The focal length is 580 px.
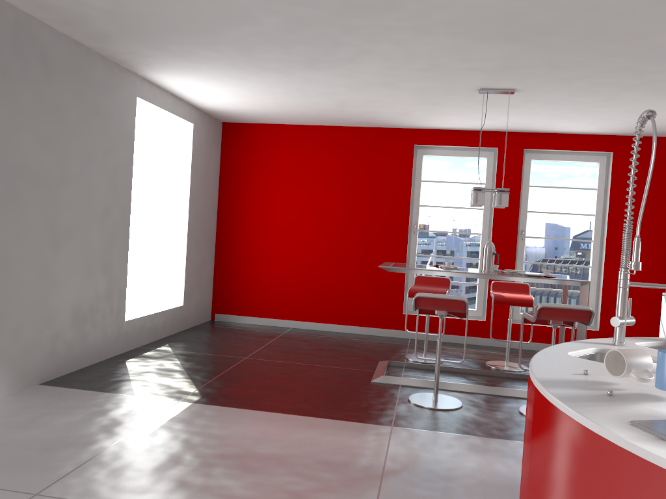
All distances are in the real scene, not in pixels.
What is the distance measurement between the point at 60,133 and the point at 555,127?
16.7 feet

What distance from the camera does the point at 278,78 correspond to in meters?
5.17

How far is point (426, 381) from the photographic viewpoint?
4.92 meters

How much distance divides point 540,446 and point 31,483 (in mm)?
2345

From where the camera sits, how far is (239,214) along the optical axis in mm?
7505

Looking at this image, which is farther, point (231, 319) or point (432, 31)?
point (231, 319)

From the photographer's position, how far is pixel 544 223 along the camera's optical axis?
6.99 metres

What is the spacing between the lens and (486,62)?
432cm

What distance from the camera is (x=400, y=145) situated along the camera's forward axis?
7.14 m

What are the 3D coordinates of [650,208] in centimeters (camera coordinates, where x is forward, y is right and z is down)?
(668, 367, -47)

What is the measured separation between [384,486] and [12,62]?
3.49 metres

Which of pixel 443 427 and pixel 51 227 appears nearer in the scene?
pixel 443 427

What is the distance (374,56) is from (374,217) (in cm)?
308

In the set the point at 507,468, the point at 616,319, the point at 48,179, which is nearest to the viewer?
the point at 616,319

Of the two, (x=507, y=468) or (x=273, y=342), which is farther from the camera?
(x=273, y=342)

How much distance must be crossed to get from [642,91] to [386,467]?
150 inches

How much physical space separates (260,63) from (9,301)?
260 centimetres

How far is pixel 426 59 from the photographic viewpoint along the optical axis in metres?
4.33

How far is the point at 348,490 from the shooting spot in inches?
112

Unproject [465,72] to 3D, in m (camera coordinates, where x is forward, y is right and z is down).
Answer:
(4.60, 1.06, -1.41)

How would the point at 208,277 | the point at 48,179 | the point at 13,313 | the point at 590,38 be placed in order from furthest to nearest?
1. the point at 208,277
2. the point at 48,179
3. the point at 13,313
4. the point at 590,38

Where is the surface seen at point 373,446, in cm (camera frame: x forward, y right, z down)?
(345, 24, 118)

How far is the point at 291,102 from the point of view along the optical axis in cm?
609
